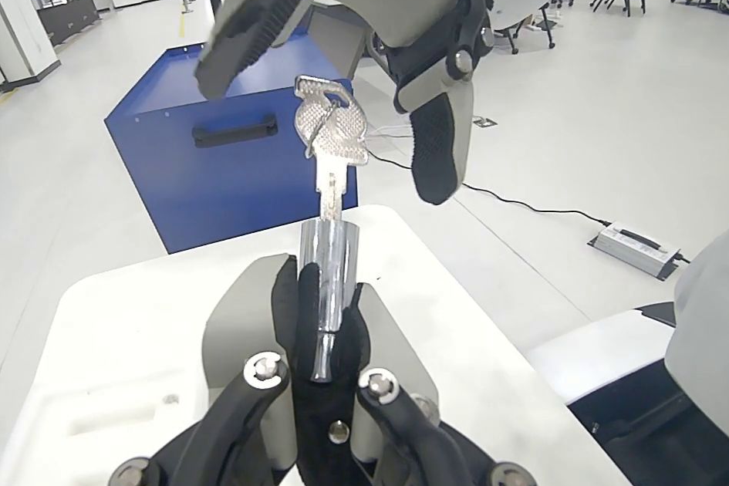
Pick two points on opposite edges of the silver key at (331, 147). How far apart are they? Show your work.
Physical size ~ 2.1 cm
Endpoints: (306, 148), (365, 146)
Apparent size = sqrt((365 - 306)**2 + (148 - 146)**2) = 59 px
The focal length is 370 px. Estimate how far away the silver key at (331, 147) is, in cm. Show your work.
Distance from the camera = focal length * physical size / apparent size = 370 * 2.1 / 59 = 13.2 cm
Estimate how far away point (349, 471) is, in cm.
10.6
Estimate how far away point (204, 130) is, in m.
0.606
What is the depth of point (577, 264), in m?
1.414
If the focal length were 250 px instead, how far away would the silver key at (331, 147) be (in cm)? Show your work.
Distance from the camera = focal length * physical size / apparent size = 250 * 2.1 / 59 = 8.9 cm
